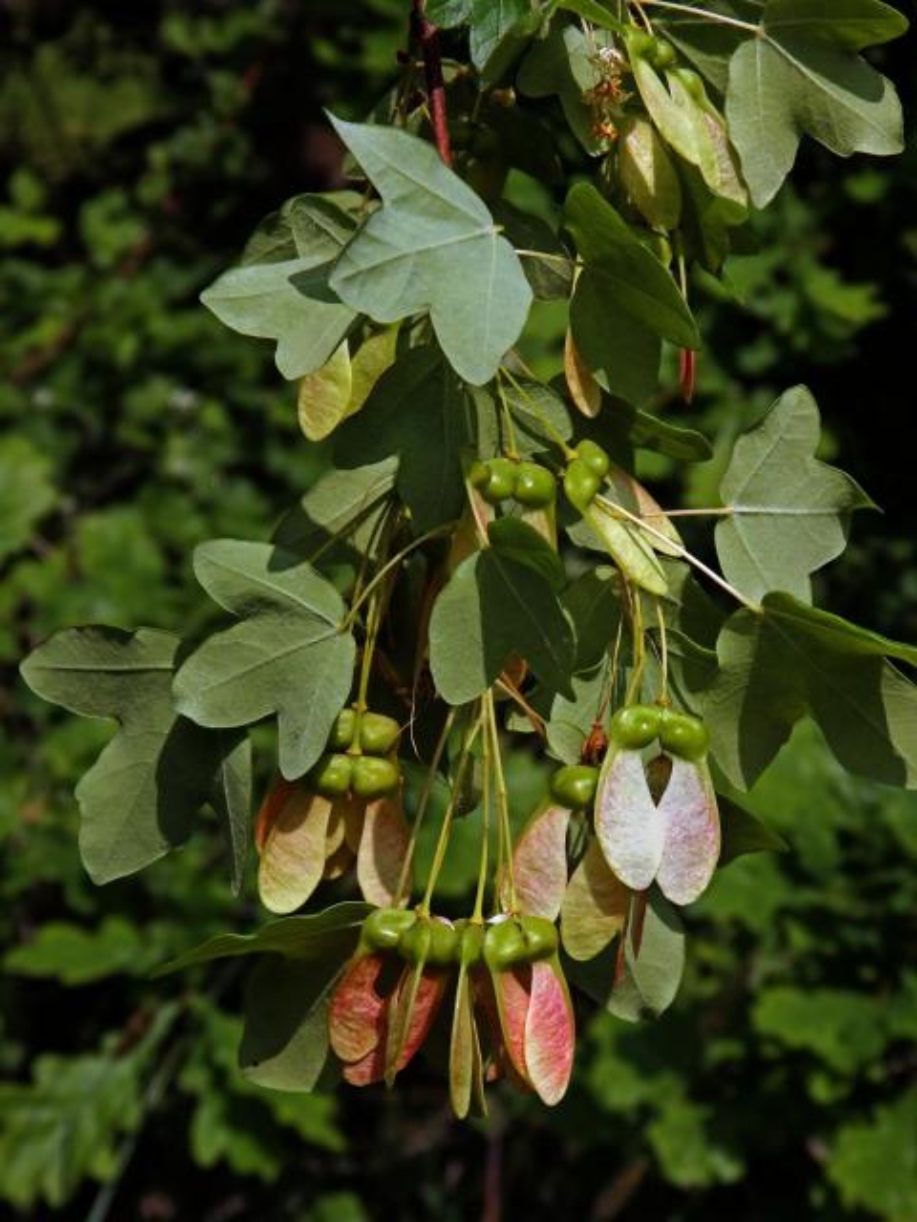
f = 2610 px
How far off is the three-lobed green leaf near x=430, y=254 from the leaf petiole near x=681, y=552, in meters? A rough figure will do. I'd say 0.05 meters.
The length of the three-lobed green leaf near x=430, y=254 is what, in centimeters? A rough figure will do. It comes to about 4 centimeters.
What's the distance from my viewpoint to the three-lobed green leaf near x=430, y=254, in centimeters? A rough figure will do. Looks like 31 centimeters.
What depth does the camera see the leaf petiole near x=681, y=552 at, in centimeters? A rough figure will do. It's about 33 centimeters away.
